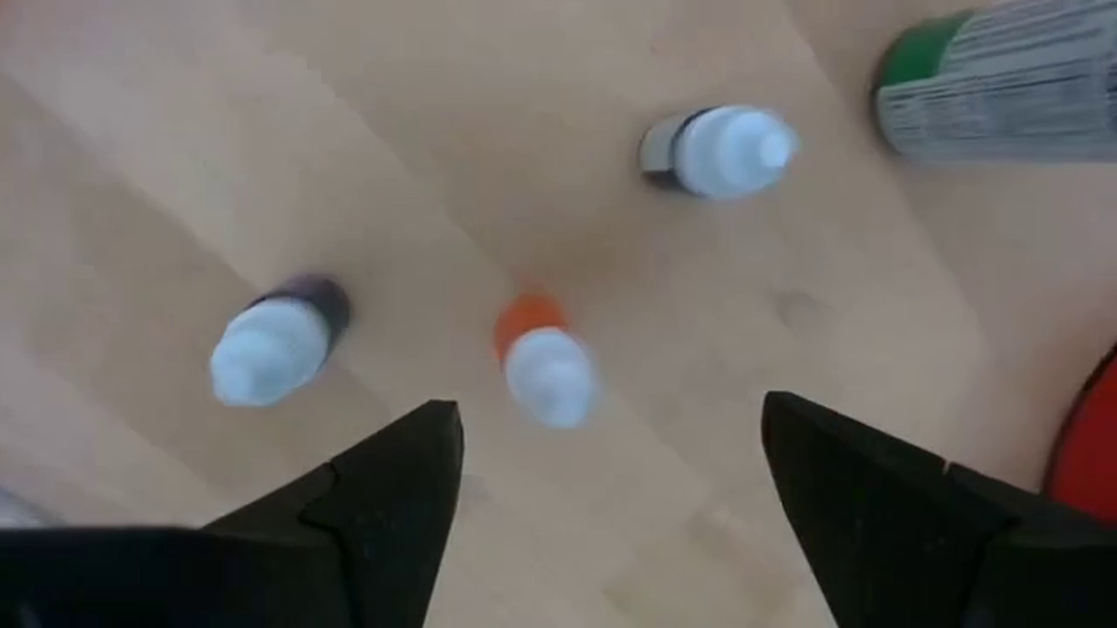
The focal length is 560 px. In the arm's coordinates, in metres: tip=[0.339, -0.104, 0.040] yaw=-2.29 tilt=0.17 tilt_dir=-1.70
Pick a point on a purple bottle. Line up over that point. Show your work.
Purple bottle: at (278, 341)
Spot straight below the gripper: (576, 338)
Error right in the image ≈ -0.064 m
Error up in the image ≈ 0.014 m
Image right, in the arm's axes = (cos(yaw), sin(yaw)) = (cos(-2.29), sin(-2.29)) = (-0.659, -0.752)
Image up, in the arm's axes = (-sin(yaw), cos(yaw)) = (0.752, -0.659)
Move = error right × image right + error up × image up = -0.064 × (-0.659, -0.752) + 0.014 × (0.752, -0.659) = (0.053, 0.039) m
Goal = tip + move = (0.339, -0.104) + (0.053, 0.039) = (0.392, -0.065) m
Distance to move = √(0.053² + 0.039²) = 0.066 m
Lined up to begin with (within 0.02 m)? 0.066 ≥ 0.02, so no
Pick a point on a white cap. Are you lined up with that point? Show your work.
White cap: at (545, 363)
Spot straight below the gripper: (576, 338)
Error right in the image ≈ -0.013 m
Error up in the image ≈ 0.009 m, ignoring height (the point only appears below the landing spot because of the viewpoint)
Image right, in the arm's axes = (cos(yaw), sin(yaw)) = (cos(-2.29), sin(-2.29)) = (-0.659, -0.752)
Image up, in the arm's axes = (-sin(yaw), cos(yaw)) = (0.752, -0.659)
Move = error right × image right + error up × image up = -0.013 × (-0.659, -0.752) + 0.009 × (0.752, -0.659) = (0.015, 0.004) m
Goal = tip + move = (0.339, -0.104) + (0.015, 0.004) = (0.354, -0.100) m
Distance to move = √(0.015² + 0.004²) = 0.016 m
Lined up (within 0.02 m)? 0.016 < 0.02, so yes
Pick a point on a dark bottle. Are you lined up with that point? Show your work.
Dark bottle: at (716, 152)
Spot straight below the gripper: (576, 338)
Error right in the image ≈ 0.019 m
Error up in the image ≈ 0.050 m
Image right, in the arm's axes = (cos(yaw), sin(yaw)) = (cos(-2.29), sin(-2.29)) = (-0.659, -0.752)
Image up, in the arm's axes = (-sin(yaw), cos(yaw)) = (0.752, -0.659)
Move = error right × image right + error up × image up = 0.019 × (-0.659, -0.752) + 0.050 × (0.752, -0.659) = (0.025, -0.047) m
Goal = tip + move = (0.339, -0.104) + (0.025, -0.047) = (0.364, -0.151) m
Distance to move = √(0.025² + (-0.047)²) = 0.053 m
Lined up (within 0.02 m)? 0.053 ≥ 0.02, so no
